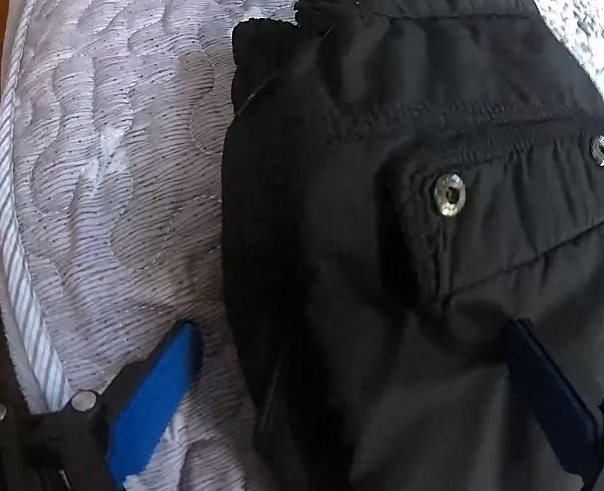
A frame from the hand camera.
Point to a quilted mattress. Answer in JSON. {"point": [112, 117]}
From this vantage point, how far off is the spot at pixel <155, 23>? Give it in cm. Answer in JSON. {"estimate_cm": 14.1}
